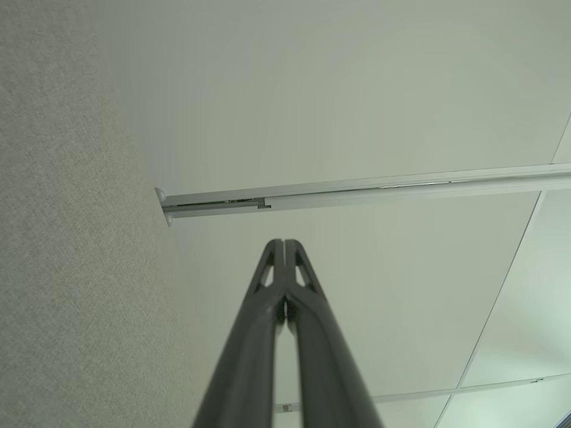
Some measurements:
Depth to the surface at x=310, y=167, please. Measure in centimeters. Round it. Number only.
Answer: 57
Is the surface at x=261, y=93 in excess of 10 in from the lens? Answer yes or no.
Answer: yes
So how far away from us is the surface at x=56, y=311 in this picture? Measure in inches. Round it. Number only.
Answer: 8
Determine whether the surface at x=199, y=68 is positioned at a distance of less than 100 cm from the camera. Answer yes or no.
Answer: yes
